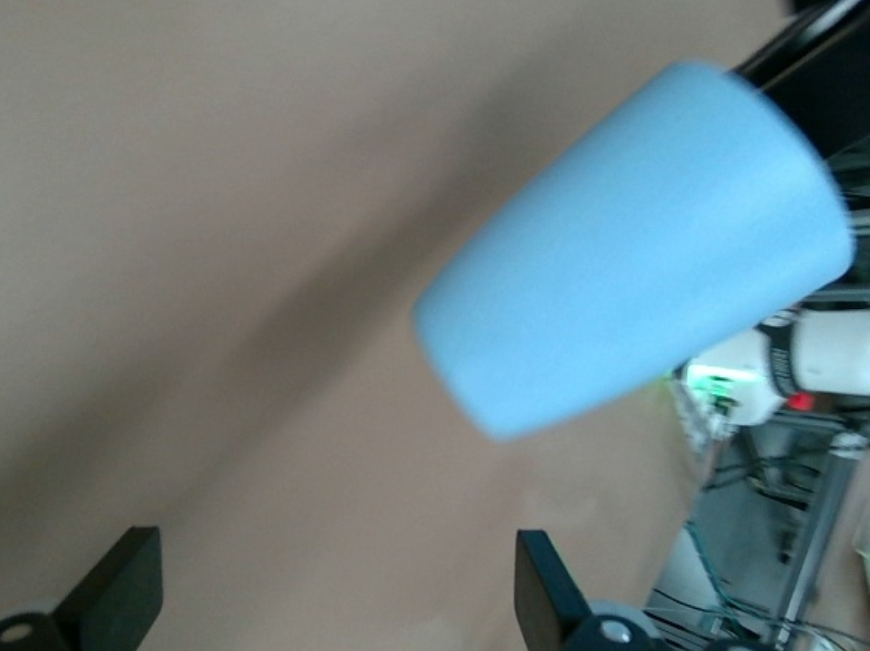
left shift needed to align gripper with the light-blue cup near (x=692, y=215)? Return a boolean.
False
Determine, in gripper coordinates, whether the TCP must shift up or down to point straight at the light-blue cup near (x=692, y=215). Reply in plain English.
In the gripper frame, pointing straight at the light-blue cup near (x=692, y=215) requires the gripper to move up.
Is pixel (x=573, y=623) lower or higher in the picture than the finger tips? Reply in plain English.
Pixel (x=573, y=623) is lower in the picture.
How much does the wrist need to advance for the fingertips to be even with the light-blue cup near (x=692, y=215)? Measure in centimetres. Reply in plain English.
In the pointing direction, the distance still to close between the jaws and the light-blue cup near (x=692, y=215) is 8.1 cm.
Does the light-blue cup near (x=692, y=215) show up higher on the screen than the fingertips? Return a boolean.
True.
